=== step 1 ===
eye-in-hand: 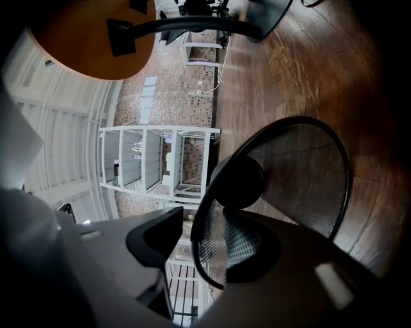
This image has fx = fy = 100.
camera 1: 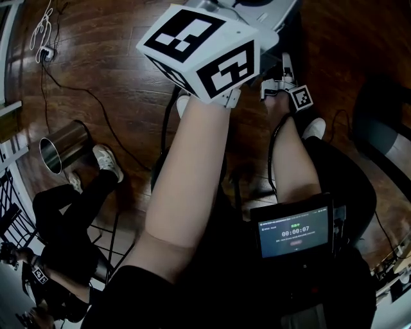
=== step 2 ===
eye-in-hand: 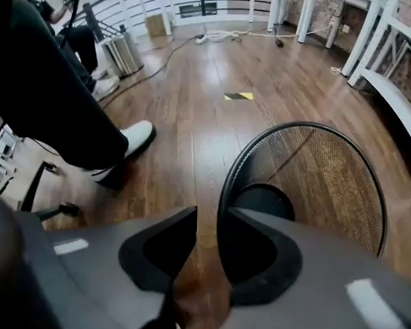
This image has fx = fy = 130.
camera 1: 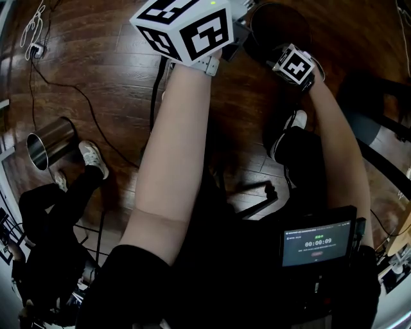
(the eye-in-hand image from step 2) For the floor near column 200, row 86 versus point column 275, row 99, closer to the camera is point column 275, row 99.
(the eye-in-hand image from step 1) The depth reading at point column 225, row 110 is 98 centimetres.
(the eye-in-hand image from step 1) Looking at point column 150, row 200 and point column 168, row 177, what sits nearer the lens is point column 168, row 177.
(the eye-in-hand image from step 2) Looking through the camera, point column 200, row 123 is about 46 centimetres away.
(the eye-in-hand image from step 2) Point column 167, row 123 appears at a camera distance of 47 centimetres.
